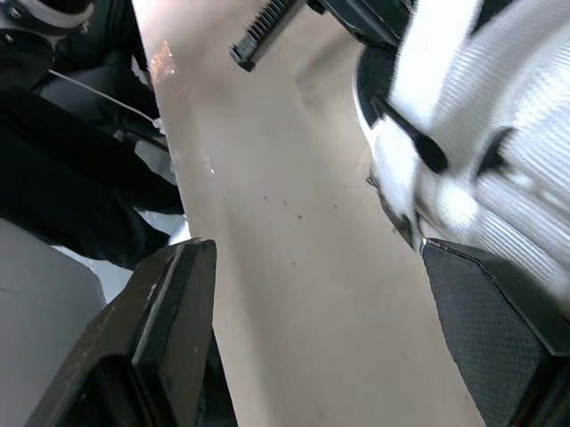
Is the spot at (510,68) at a shallower depth than the spot at (256,174)?
[a] Yes
[b] No

[a] Yes

Is the spot at (393,324) at a shallower depth than the spot at (285,105)?
[a] No
[b] Yes

[b] Yes

Is the spot at (313,156) at a shallower depth than the spot at (340,353)?
[a] Yes
[b] No

[b] No

Camera distance of the spot at (227,255)?
[a] 0.416 m
[b] 0.265 m
[c] 0.168 m

[c] 0.168 m

Determine the distance from the spot at (393,324) to the spot at (340,353).
[a] 0.002 m
[b] 0.022 m
[c] 0.005 m
[d] 0.011 m

[b] 0.022 m

I'd like to know the distance between the spot at (227,255) and the spot at (256,174).
[a] 0.042 m
[b] 0.410 m
[c] 0.089 m
[d] 0.191 m

[a] 0.042 m

